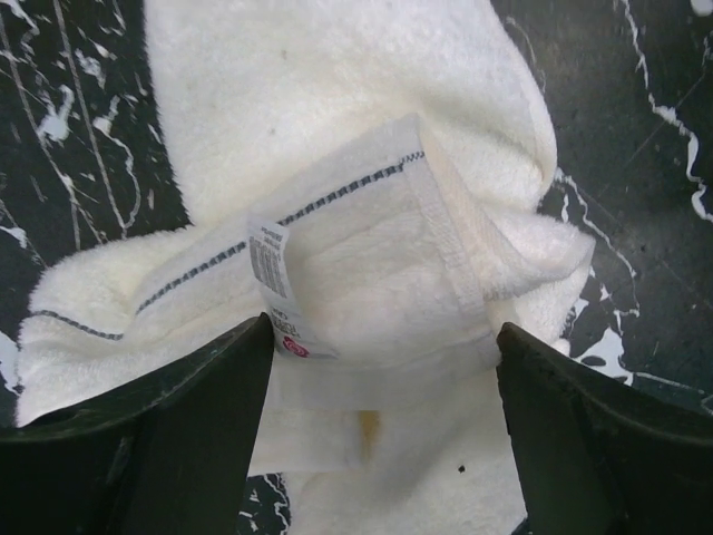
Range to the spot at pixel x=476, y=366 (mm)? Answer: 144 millimetres.
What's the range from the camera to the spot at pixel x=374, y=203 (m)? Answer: 0.13 metres.
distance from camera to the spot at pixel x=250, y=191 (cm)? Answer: 17 centimetres.
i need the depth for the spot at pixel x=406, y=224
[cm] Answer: 13 centimetres.
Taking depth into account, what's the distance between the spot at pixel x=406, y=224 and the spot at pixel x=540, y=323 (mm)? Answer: 65 millimetres.
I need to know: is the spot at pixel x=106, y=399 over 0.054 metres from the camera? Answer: Yes.
